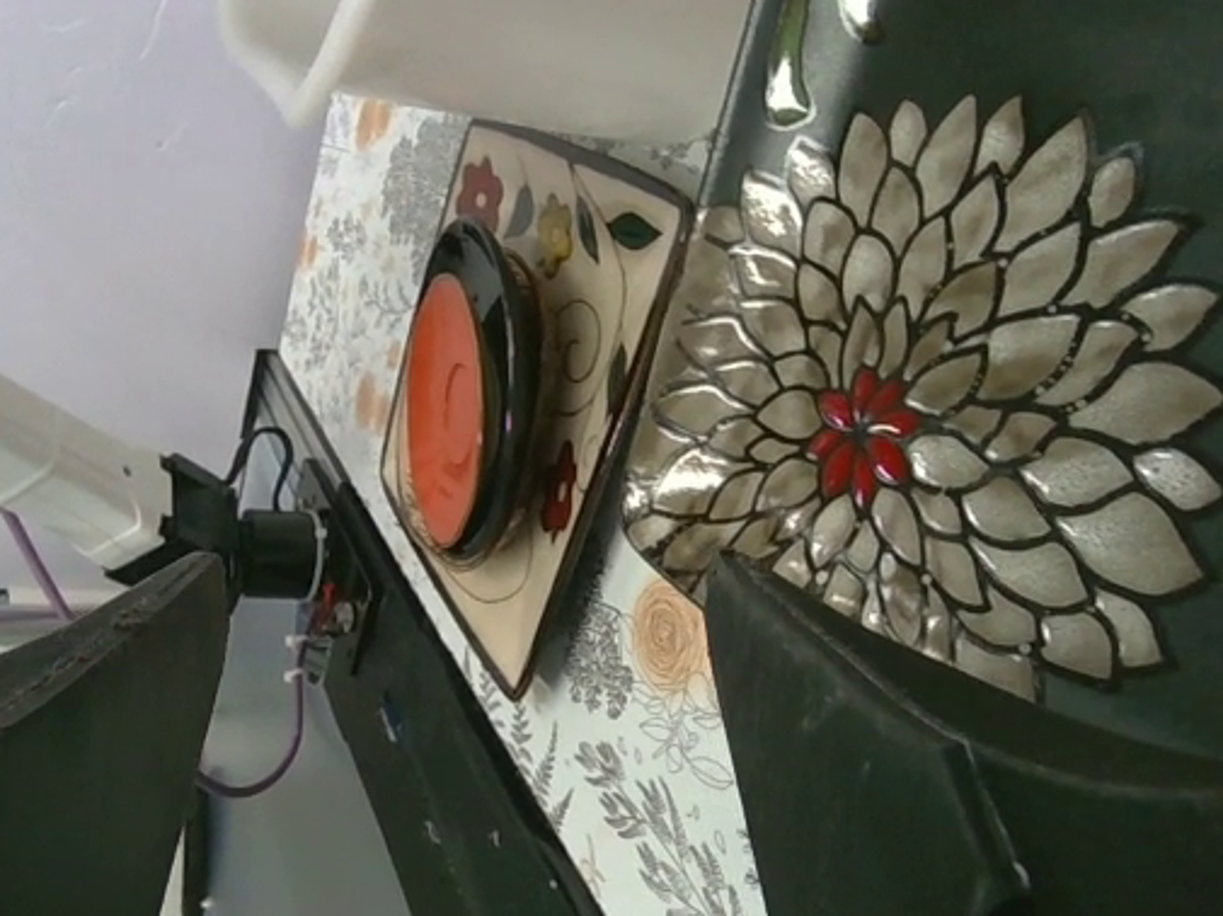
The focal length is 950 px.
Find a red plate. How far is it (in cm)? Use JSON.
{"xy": [444, 379], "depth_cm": 42.8}
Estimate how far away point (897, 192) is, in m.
0.20
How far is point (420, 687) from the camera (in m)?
0.52
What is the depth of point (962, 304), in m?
0.19
